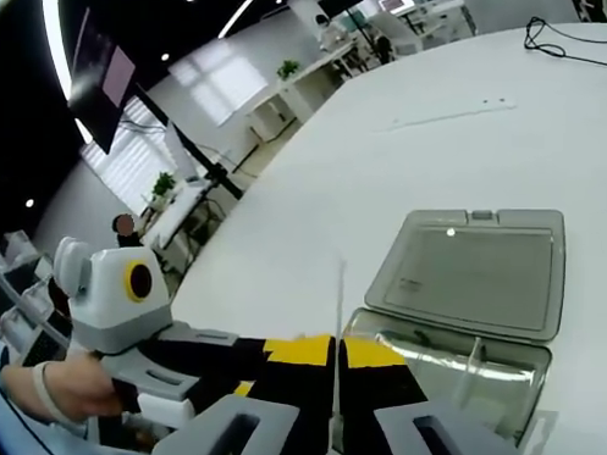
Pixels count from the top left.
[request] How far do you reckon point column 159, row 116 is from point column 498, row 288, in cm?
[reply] approximately 103.4 cm
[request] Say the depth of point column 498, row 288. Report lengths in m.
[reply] approximately 0.150 m
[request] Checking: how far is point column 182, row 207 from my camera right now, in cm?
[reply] approximately 83.6 cm
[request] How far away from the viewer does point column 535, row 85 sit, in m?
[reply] approximately 0.261 m
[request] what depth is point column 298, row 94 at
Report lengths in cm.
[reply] approximately 340.1 cm
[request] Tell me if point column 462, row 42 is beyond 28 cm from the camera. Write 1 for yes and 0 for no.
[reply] 1
